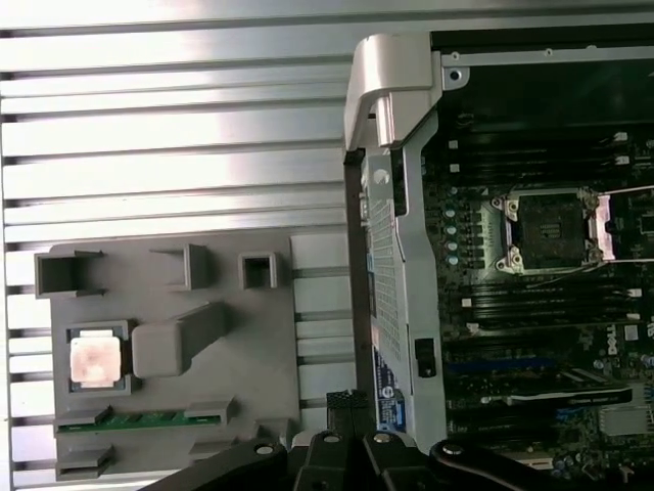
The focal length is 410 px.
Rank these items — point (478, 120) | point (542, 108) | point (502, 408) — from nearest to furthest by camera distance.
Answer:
point (542, 108), point (478, 120), point (502, 408)

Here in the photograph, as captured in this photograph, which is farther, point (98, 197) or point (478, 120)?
point (98, 197)

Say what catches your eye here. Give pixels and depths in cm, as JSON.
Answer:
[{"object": "cpu", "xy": [95, 360], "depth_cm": 34.6}]

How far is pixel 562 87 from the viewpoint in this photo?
0.841 feet

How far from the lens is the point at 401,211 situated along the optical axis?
0.22 meters

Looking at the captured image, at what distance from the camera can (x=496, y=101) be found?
281mm

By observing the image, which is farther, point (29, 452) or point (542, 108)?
point (29, 452)

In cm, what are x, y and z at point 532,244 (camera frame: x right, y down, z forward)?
(18.3, -0.4, 35.5)

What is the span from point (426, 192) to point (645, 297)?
21.8cm

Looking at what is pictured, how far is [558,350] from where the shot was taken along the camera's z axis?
1.169 ft

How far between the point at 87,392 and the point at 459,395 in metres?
0.31

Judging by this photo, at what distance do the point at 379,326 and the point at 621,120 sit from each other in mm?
281

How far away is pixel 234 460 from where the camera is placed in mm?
98

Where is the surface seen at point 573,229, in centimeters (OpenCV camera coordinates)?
(22.0, -1.8, 35.6)

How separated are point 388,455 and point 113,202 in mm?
357

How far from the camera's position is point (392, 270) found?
0.785 feet

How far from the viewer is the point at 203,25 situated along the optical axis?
381mm

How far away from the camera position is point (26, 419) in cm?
36.6
